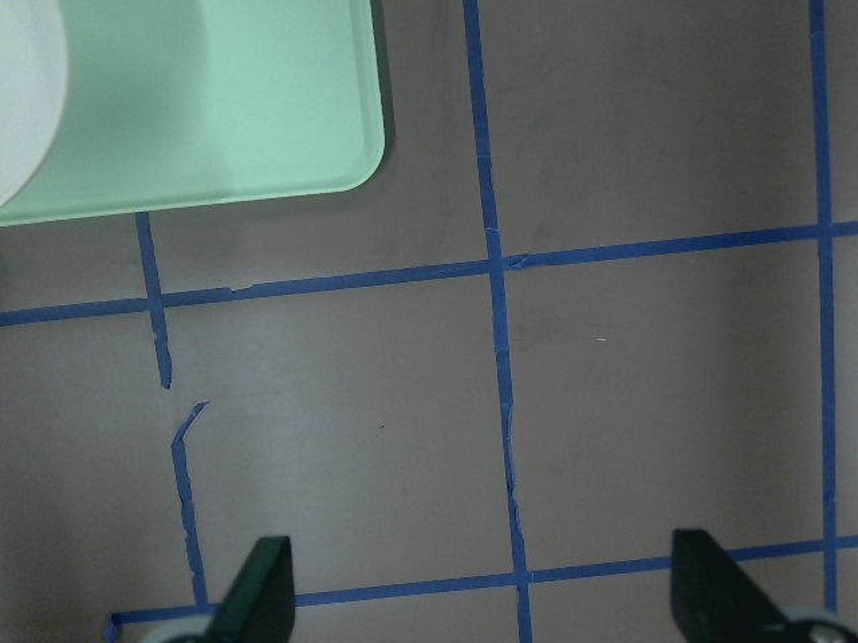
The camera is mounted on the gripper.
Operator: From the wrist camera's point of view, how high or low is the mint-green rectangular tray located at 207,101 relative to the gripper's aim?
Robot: 7.1 inches up
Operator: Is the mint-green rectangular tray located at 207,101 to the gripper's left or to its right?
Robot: Left
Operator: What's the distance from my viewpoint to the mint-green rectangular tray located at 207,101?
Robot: 16.6 inches
